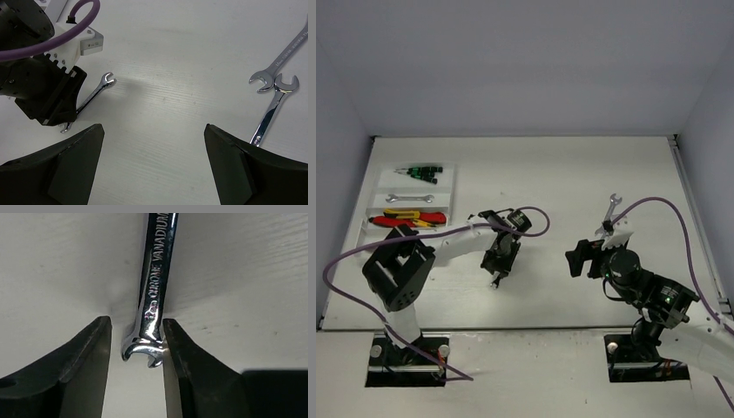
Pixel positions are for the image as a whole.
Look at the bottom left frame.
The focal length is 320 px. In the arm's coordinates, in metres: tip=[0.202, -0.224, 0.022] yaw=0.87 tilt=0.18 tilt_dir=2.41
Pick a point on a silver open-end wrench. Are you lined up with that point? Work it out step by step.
Silver open-end wrench: pixel (163, 217)
Where the gripper would land: (135, 319)
Gap right in the image: about 0.012 m
Gap up in the image: about 0.054 m
Image right, in the arm's axes = (cos(yaw), sin(yaw)) = (cos(0.87), sin(0.87)) = (0.645, 0.764)
Image up, in the arm's axes = (-sin(yaw), cos(yaw)) = (-0.764, 0.645)
Move = gap right * image right + gap up * image up = 0.012 * (0.645, 0.764) + 0.054 * (-0.764, 0.645) = (-0.034, 0.044) m
New position = tip + move = (0.202, -0.224) + (-0.034, 0.044) = (0.168, -0.180) m
Length of the move = sqrt((-0.034)^2 + 0.044^2) = 0.056 m
Lined up (within 0.02 m)? 0.056 >= 0.02, so no
